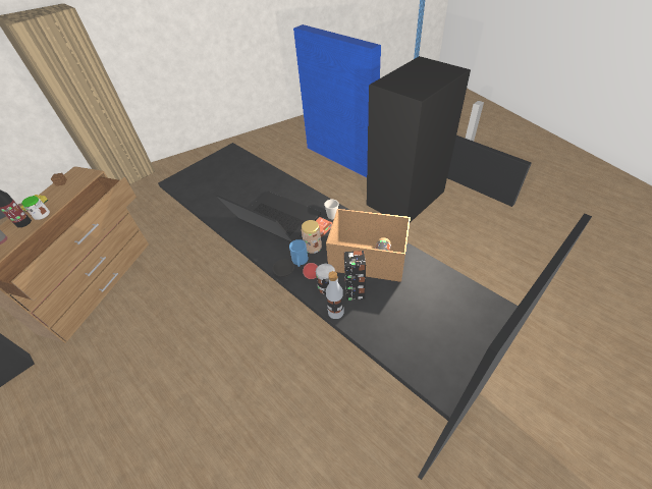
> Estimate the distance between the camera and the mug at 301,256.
1.53 m
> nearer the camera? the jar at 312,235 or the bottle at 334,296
the bottle
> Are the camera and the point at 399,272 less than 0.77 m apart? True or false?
false
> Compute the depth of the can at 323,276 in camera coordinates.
1.38 m
